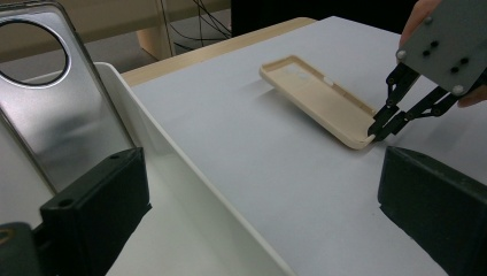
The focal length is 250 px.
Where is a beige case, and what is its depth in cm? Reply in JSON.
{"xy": [337, 109], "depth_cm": 31.7}
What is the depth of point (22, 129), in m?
0.202
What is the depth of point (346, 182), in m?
0.251
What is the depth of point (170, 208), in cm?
22.6
